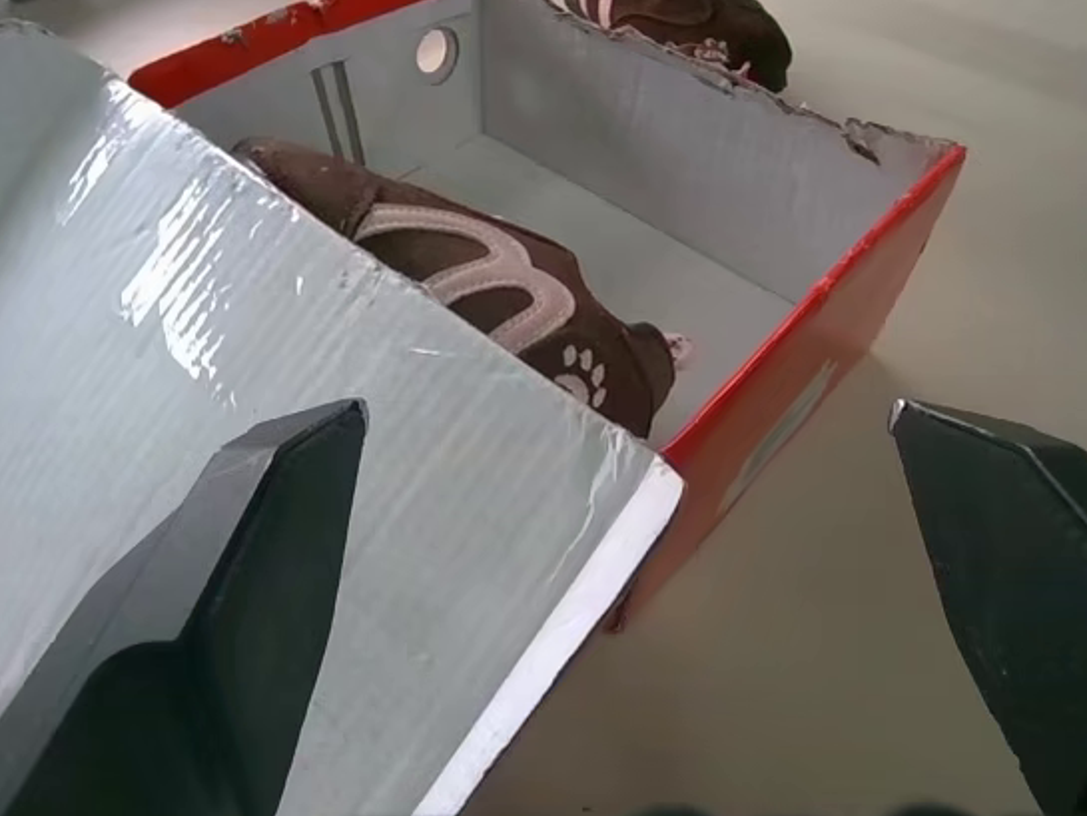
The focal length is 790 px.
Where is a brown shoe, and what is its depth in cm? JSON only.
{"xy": [507, 278], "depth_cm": 17.2}
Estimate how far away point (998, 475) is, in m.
0.081
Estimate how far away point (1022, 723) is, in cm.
7.6
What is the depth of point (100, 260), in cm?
16.1
